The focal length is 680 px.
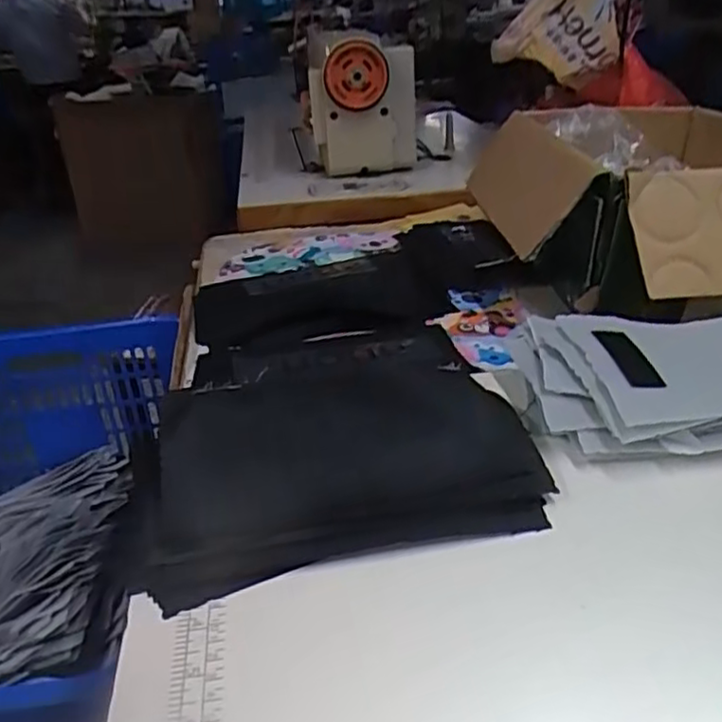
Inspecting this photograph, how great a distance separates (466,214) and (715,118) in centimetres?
33.6

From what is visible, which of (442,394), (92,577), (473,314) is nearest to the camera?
(442,394)

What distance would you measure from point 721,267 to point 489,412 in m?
0.256

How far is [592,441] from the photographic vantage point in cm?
41.5

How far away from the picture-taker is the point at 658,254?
0.548 metres

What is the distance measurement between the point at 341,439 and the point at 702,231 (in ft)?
1.186

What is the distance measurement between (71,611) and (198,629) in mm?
494

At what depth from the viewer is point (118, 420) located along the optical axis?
3.345 ft

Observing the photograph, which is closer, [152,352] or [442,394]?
[442,394]

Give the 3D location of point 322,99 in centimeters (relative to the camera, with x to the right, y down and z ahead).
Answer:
(-6.0, -41.0, 106.5)

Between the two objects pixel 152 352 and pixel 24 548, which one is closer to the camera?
pixel 24 548

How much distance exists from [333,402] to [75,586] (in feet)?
1.598

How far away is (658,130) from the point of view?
0.835 meters

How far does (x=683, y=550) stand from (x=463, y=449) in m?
0.133

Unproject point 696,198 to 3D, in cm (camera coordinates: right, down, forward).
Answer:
(27.6, -13.4, 55.9)

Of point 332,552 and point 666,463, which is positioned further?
point 666,463

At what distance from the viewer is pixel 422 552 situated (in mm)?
357

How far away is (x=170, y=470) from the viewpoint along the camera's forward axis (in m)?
0.388

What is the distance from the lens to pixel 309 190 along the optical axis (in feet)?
3.496

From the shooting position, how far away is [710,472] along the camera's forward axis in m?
0.405

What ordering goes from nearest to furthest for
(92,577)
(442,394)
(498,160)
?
1. (442,394)
2. (92,577)
3. (498,160)

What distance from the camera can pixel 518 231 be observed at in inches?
35.25

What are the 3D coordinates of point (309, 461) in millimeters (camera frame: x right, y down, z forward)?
(-30, 59, 396)
